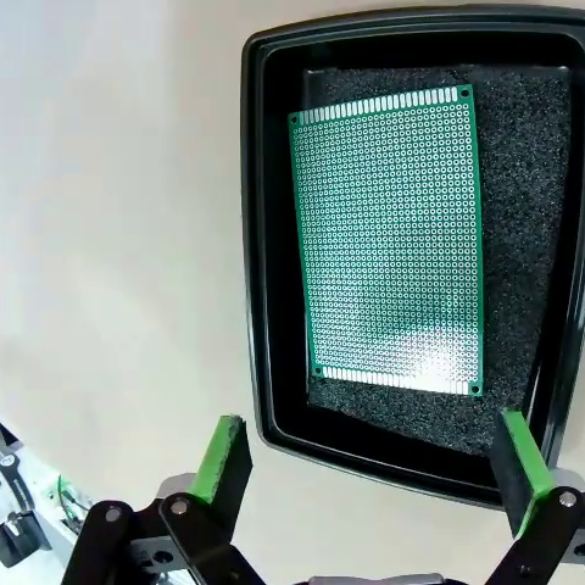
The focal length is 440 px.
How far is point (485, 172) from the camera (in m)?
0.151
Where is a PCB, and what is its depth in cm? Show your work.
Location: (390, 238)
Edge pixels: (380, 97), (401, 386)
Size in the image = √((401 - 380)² + (386 - 97)²) = 290 px
Actual size ≈ 12.1 cm
Depth = focal length × actual size / size in the image = 440 × 12.1 / 290 = 18.4 cm
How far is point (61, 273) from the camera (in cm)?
30.9
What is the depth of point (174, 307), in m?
0.252
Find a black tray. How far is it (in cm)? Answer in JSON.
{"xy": [255, 244], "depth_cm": 17.9}
